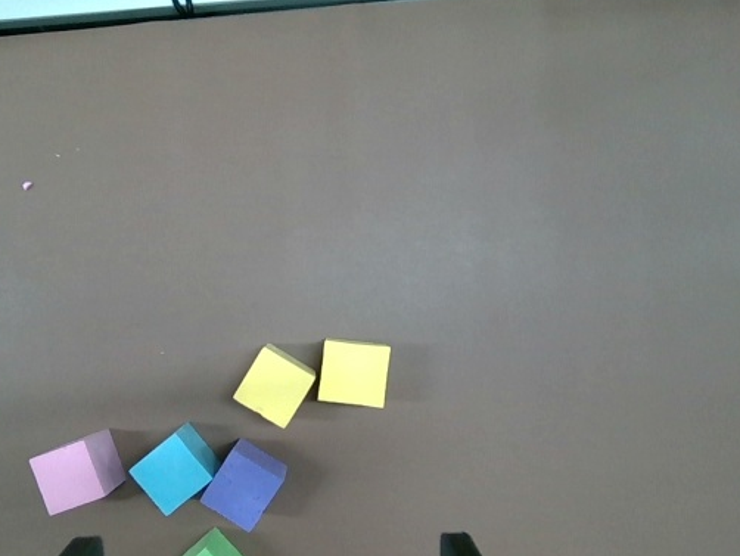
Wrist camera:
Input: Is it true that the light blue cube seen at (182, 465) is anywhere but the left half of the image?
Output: No.
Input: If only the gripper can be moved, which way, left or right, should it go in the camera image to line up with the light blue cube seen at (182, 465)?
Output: Left.
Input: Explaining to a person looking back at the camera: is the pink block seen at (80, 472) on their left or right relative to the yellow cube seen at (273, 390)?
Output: Right.
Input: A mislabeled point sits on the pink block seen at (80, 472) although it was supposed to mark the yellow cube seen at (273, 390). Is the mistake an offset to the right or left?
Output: Left.
